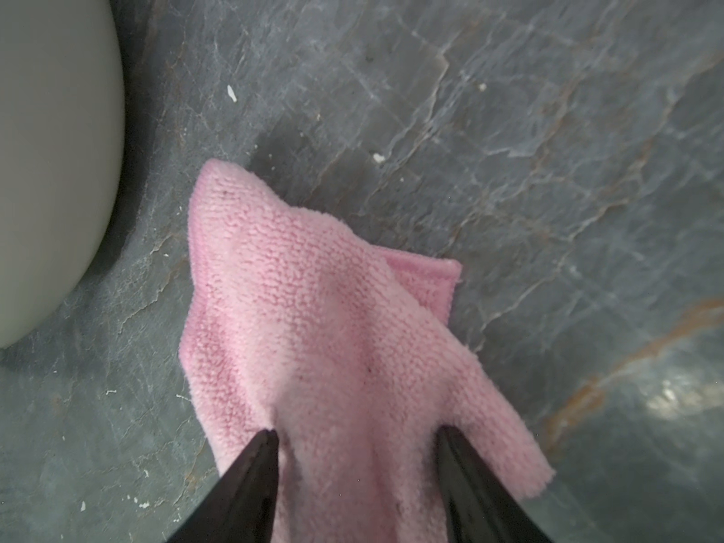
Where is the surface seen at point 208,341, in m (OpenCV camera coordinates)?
(-0.060, 0.025, 0.118)

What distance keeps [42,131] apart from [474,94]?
15.7 centimetres

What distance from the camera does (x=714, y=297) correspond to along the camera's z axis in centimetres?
7.4

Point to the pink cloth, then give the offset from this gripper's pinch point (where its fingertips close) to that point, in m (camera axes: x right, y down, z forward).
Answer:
(308, 305), offset (-0.016, -0.040, 0.001)

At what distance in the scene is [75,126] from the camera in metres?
0.13

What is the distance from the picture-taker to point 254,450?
81 millimetres

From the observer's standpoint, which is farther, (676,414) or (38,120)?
(38,120)

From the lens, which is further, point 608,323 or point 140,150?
point 140,150

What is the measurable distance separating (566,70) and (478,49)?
0.084 ft

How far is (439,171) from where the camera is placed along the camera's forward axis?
0.330 feet

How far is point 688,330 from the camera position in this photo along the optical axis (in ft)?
0.25

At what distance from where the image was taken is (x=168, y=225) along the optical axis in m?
0.17

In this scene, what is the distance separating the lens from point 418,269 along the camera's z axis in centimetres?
10.3

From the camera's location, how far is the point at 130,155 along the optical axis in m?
0.18

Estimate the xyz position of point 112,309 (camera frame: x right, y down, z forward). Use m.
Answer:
(-0.169, 0.024, 0.203)

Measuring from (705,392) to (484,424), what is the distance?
0.172ft

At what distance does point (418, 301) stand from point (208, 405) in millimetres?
88

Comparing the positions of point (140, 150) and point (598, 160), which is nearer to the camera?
point (598, 160)
